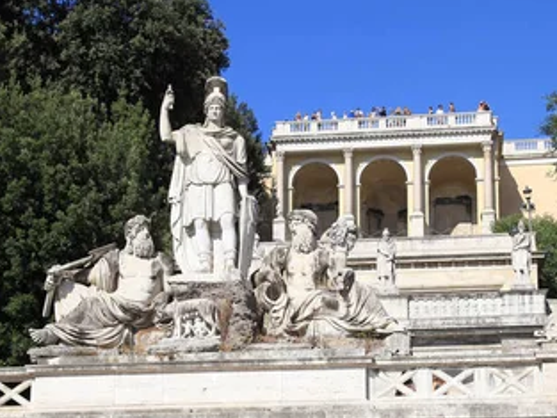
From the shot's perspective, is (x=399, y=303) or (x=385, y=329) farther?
(x=399, y=303)

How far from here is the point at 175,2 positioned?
131 ft

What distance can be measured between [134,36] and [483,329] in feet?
42.6

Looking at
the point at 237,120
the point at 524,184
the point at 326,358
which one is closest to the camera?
the point at 326,358

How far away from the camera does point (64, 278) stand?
2072 centimetres

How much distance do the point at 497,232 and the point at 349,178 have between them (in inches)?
428

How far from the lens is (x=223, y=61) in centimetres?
4190

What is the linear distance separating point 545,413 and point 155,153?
2070cm

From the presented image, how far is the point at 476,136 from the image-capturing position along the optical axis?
67496mm

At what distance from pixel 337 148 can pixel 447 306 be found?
33460 mm

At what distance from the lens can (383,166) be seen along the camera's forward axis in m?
70.4

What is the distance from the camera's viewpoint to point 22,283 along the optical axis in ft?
108

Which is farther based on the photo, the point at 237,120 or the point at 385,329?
the point at 237,120

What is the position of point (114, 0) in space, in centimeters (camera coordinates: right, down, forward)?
(-467, -593, 3844)

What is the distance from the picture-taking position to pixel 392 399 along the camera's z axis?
61.7 feet

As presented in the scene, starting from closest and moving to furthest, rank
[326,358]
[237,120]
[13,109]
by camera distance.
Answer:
[326,358]
[13,109]
[237,120]

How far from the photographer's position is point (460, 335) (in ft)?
112

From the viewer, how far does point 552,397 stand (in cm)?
1849

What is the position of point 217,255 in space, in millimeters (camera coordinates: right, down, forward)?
(-935, 715, 20748)

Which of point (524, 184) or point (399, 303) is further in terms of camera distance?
point (524, 184)

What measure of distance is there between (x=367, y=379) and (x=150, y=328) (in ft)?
11.3

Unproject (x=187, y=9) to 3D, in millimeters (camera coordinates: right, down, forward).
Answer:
(-2703, -5931, 40139)

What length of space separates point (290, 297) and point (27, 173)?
595 inches
